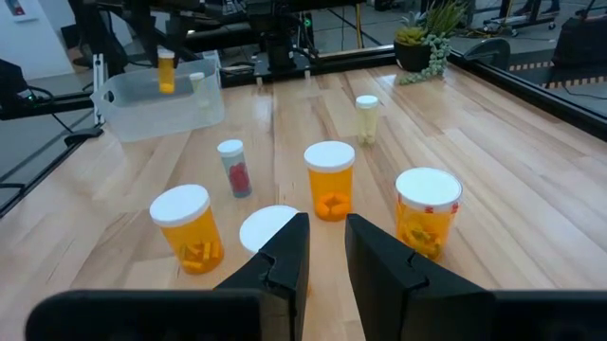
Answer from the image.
Gripper needs to go left or right to reach the round white cap seen at 264,223?
(A) left
(B) right
=> A
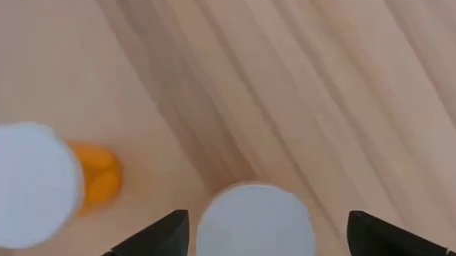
Gripper needs to go left or right to reach the white cap seen at 14,181?
(A) right
(B) left
=> B
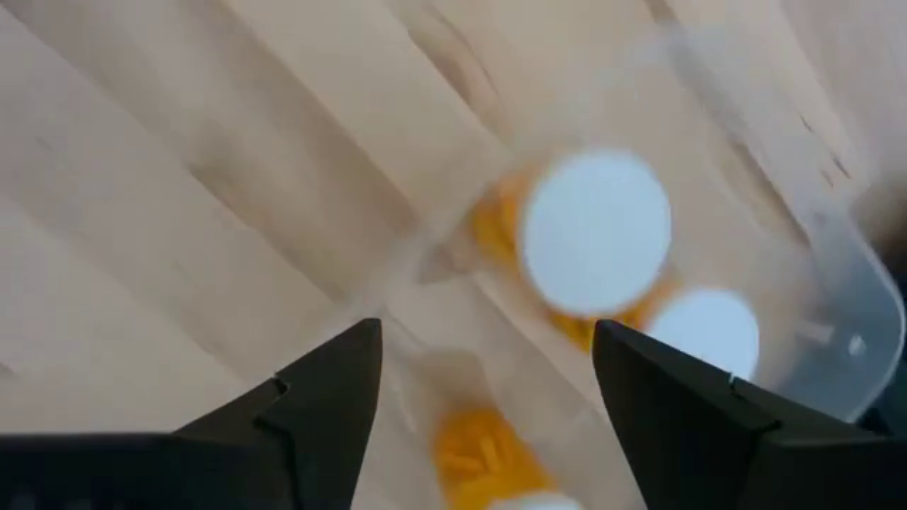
Gripper needs to go left or right to reach the round white cap seen at 706,325?
(A) right
(B) left
=> A
